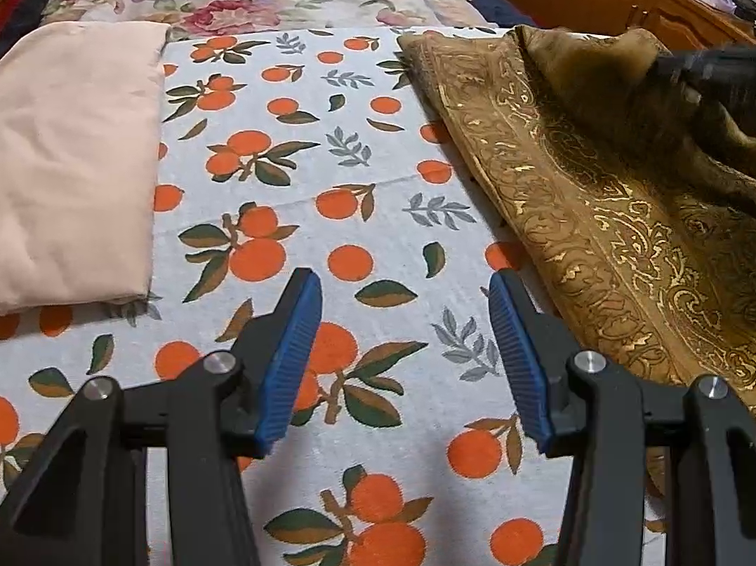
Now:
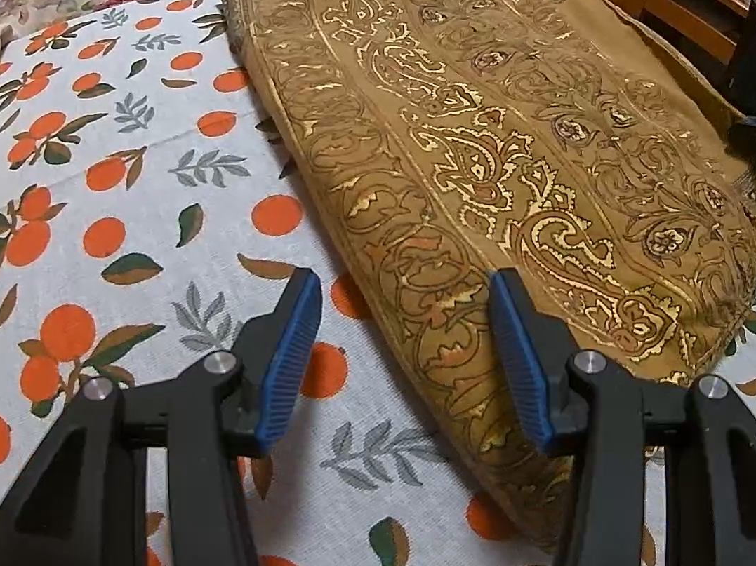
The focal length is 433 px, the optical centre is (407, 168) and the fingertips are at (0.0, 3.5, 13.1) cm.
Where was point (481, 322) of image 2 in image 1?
[652, 358]
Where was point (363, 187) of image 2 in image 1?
[569, 261]
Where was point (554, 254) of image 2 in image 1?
[687, 315]
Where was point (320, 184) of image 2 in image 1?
[535, 252]
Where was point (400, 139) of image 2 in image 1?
[587, 224]
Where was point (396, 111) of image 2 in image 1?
[574, 196]
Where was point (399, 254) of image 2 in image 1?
[597, 313]
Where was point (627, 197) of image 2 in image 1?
[732, 280]
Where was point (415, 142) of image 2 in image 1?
[595, 224]
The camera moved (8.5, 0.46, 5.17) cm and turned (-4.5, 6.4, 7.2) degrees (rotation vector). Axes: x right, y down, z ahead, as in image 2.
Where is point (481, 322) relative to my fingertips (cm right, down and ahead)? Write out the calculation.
In image 1: (652, 358)
Lens distortion: too large to triangulate
Depth ≈ 12.2 cm
Right of the camera ≈ 2.2 cm
Down from the camera ≈ 4.6 cm
Offset = (right, down, depth) - fingertips = (2.2, 4.6, 12.2) - (0.0, 3.5, 13.1) = (2.2, 1.1, -0.9) cm
Would the fingertips close on that exact spot? maybe
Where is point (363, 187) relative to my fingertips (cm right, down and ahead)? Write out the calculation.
In image 1: (569, 261)
Lens distortion: too large to triangulate
Depth ≈ 15.9 cm
Right of the camera = (x - centre x) * depth / focal length = (363 - 407) * 15.9 / 433 = -1.6 cm
Down from the camera = (y - centre y) * depth / focal length = (187 - 168) * 15.9 / 433 = 0.7 cm
Offset = (right, down, depth) - fingertips = (-1.6, 0.7, 15.9) - (0.0, 3.5, 13.1) = (-1.6, -2.8, 2.8) cm
Would the fingertips close on that exact spot? no
